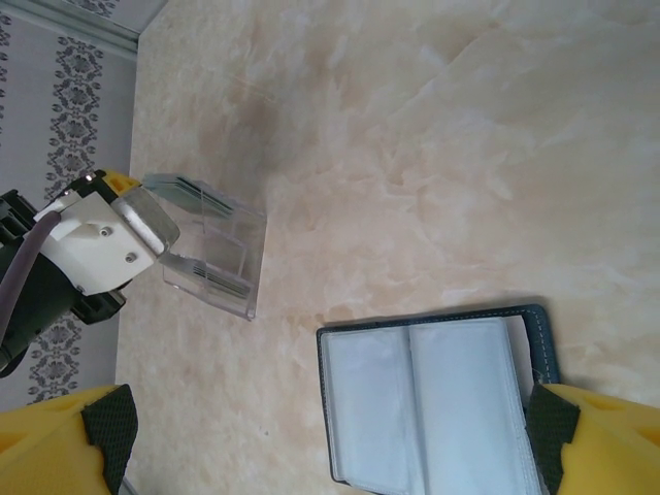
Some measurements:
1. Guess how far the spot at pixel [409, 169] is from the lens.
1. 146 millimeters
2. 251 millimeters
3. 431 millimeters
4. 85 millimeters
2
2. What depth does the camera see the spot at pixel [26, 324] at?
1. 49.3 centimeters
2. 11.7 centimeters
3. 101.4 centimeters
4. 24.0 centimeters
4
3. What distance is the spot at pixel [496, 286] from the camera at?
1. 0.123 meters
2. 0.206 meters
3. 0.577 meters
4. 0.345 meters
2
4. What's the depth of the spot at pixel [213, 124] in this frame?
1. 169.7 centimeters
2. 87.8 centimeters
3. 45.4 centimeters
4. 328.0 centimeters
3
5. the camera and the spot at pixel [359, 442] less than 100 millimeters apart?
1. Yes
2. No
2
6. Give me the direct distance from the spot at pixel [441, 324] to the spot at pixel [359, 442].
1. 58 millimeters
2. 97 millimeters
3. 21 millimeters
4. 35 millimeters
2
